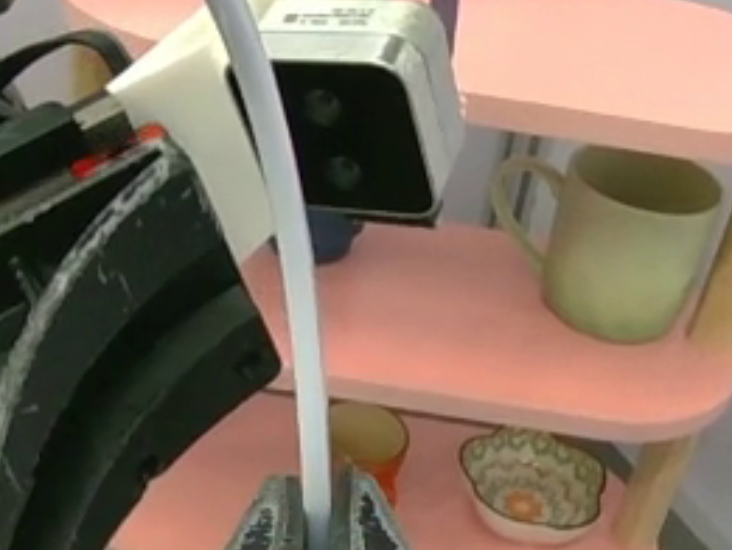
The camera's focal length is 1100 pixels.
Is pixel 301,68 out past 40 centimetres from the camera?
no

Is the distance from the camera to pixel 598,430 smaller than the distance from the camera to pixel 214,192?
no

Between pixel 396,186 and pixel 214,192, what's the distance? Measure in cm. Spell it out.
four centimetres

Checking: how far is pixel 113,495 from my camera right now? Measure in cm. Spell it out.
twenty-one centimetres

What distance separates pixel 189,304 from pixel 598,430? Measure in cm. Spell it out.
forty centimetres

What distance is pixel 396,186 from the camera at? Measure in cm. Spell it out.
twenty-five centimetres

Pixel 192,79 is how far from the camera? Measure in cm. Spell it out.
twenty-three centimetres

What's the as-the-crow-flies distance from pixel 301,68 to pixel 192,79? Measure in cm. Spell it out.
two centimetres

